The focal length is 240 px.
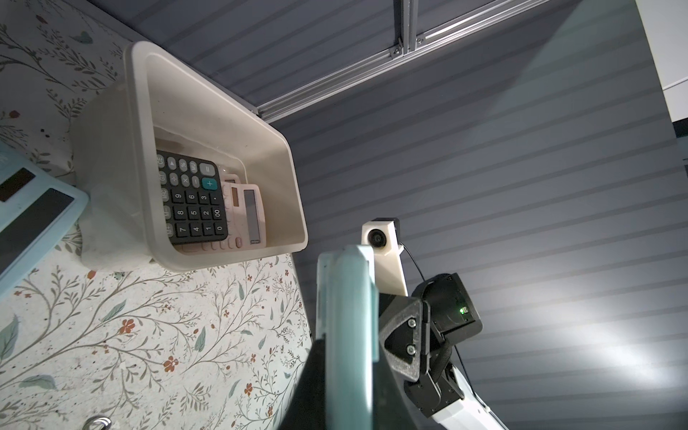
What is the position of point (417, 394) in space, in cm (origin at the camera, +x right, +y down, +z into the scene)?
(9.1, 20.4, 29.3)

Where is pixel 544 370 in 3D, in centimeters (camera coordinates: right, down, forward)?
(49.6, 35.9, 59.4)

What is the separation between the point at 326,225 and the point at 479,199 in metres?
0.417

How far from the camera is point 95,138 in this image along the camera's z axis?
9.55 inches

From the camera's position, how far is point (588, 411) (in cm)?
57.4

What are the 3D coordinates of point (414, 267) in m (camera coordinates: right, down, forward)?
(0.194, 0.136, 0.665)

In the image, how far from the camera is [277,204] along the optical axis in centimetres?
47.3

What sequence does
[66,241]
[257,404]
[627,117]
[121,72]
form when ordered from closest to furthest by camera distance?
[66,241] < [121,72] < [257,404] < [627,117]

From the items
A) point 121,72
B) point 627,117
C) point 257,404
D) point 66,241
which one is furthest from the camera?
point 627,117

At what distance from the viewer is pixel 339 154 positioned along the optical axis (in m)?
0.706

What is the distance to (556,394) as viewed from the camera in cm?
58.9

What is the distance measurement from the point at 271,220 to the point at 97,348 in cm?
27.7

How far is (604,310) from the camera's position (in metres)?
0.556

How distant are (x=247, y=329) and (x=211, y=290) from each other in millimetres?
106

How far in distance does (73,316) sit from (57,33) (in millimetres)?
310

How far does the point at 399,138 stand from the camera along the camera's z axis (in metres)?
0.660

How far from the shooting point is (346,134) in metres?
0.698

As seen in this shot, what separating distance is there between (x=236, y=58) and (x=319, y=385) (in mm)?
628

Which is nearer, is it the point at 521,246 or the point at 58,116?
the point at 58,116

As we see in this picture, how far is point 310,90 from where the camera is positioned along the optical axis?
2.271ft

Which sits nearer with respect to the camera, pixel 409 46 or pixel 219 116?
pixel 219 116

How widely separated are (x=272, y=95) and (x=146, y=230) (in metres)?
0.593
